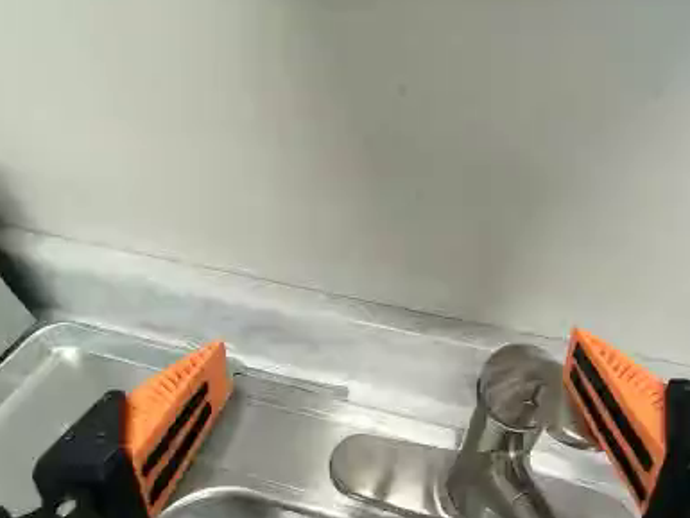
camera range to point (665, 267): 28 cm
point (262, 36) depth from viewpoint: 27 cm
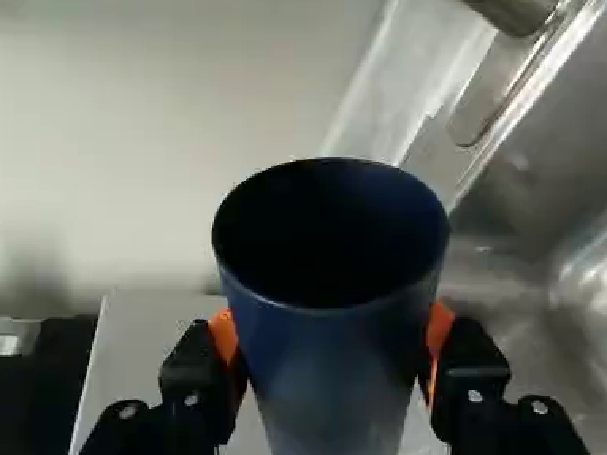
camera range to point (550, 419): 11 cm
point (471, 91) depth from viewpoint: 37 cm
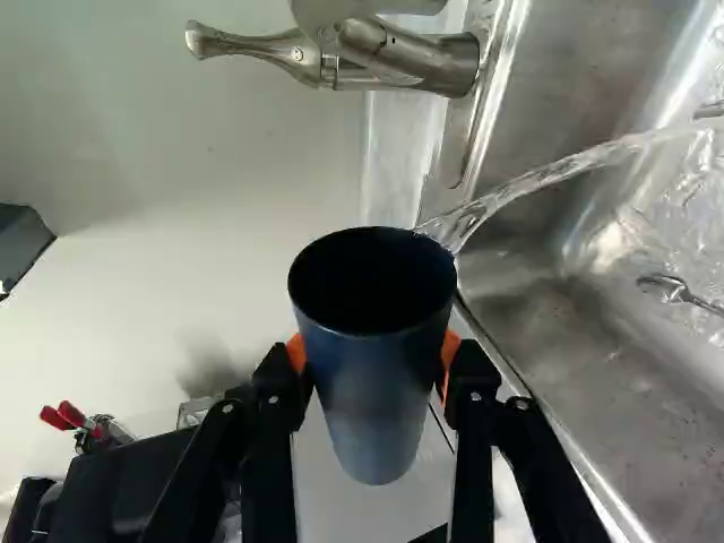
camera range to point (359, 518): 37 cm
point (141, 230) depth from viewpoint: 39 cm
